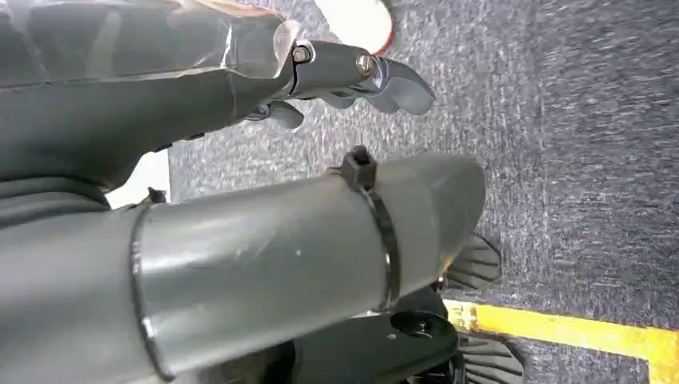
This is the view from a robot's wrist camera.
Input: Where along the depth axis is the surface at [634, 231], counting from the camera (centimeters)? Roughly is fine.
Output: 47 cm
Input: How far is the surface at [248, 142] from me, looking through this camera (centimeters)? Roughly is fine.
Output: 93 cm
Input: From where this photo was taken, how far away is the dark grey carpet floor near [576, 159] (centimeters)? Roughly is fine.
Output: 51 cm
Input: Could you estimate how far the surface at [550, 162] is from the camera (centimeters)? Roughly is fine.
Output: 53 cm
Input: Depth estimate for the surface at [507, 215], please. [centimeters] Roughly is fine.
Output: 56 cm
Input: What is the depth value of the surface at [473, 277] (centimeters)? Roughly is fine.
Output: 59 cm
